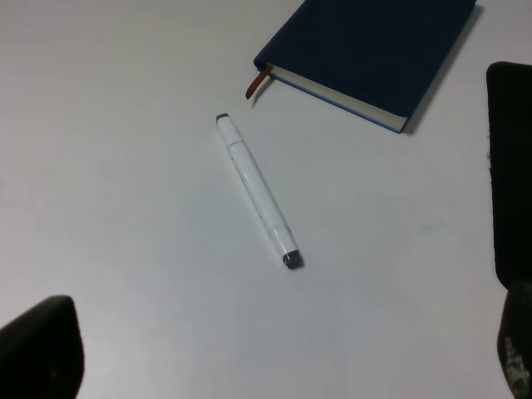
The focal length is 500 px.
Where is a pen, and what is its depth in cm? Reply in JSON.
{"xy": [274, 224], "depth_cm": 39.6}
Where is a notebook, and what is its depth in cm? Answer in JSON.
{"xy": [368, 57], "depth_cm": 47.9}
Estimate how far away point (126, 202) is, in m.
0.410
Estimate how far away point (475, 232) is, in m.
0.400
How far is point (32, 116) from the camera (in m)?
0.457
